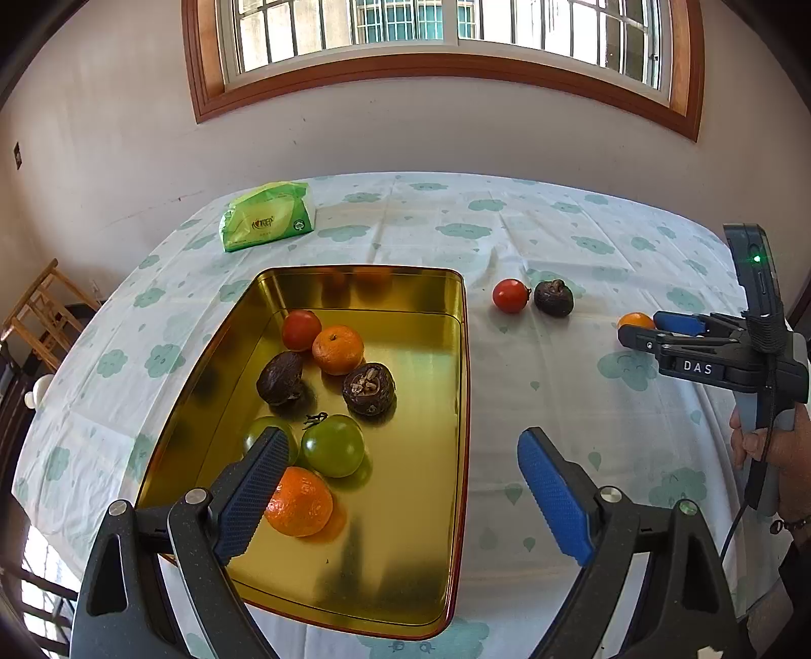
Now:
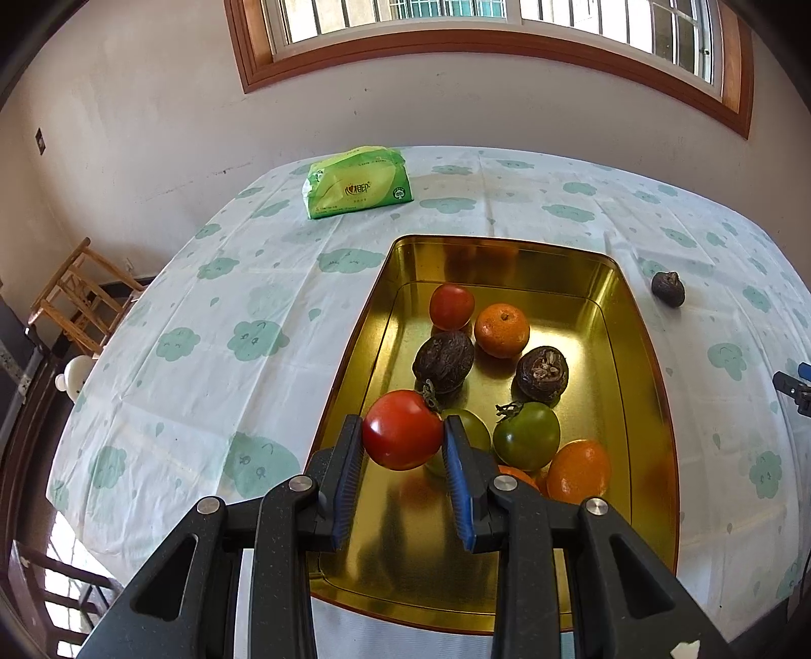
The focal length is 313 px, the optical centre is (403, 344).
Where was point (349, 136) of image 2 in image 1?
[290, 165]
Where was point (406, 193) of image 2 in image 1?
[306, 224]
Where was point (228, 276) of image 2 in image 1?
[155, 305]
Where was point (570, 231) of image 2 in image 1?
[457, 249]
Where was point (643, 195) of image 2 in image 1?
[563, 206]
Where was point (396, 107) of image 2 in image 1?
[331, 136]
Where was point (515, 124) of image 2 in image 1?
[446, 146]
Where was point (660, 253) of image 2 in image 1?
[560, 262]
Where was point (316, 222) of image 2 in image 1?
[230, 255]
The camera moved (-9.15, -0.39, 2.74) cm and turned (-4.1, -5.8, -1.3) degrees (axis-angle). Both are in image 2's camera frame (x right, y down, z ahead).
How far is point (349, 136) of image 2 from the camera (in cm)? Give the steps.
Same point in image 1: (290, 165)
Lens distortion: too large to triangulate
Estimated depth ~ 71.6 cm
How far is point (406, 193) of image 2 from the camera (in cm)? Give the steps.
Same point in image 1: (306, 224)
Lens distortion: too large to triangulate
Estimated depth ~ 35.8 cm
